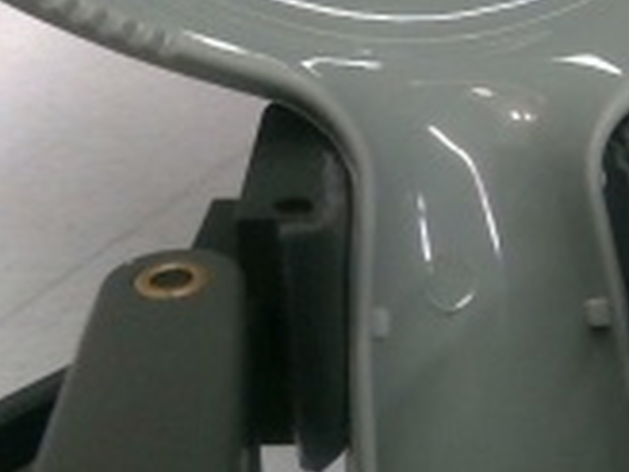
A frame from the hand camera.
What depth does the camera see the spot at (316,416) at, in cm?
Answer:
7.6cm.
What depth does the camera see the spot at (163,166) at, in cm?
Answer:
21.4cm.
What depth does the camera see the spot at (220,94) at, in cm?
Answer:
22.6cm.
What depth does the camera see the spot at (396,136) at, in cm?
Answer:
8.7cm.
What depth does the camera see the spot at (473,201) at, in cm?
Answer:
8.4cm.
What depth does the camera see the spot at (446,262) at, in cm?
Answer:
8.2cm.
